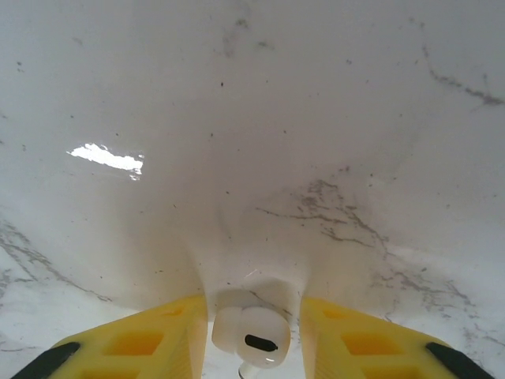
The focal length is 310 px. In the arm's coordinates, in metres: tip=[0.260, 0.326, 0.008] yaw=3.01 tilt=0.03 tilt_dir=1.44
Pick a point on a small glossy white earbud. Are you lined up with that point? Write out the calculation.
Small glossy white earbud: at (249, 335)
Where the gripper would land: (253, 310)
Gap right in the image ≈ -0.001 m
Gap up in the image ≈ 0.004 m
Image right, in the arm's axes = (cos(yaw), sin(yaw)) = (cos(3.01), sin(3.01)) = (-0.991, 0.131)
Image up, in the arm's axes = (-sin(yaw), cos(yaw)) = (-0.131, -0.991)
Move = gap right × image right + gap up × image up = -0.001 × (-0.991, 0.131) + 0.004 × (-0.131, -0.991) = (0.000, -0.004) m
Target = tip + move = (0.260, 0.326) + (0.000, -0.004) = (0.260, 0.322) m
Length of the move = √(0.000² + (-0.004)²) = 0.004 m
Lined up (within 0.02 m)? 0.004 < 0.02, so yes
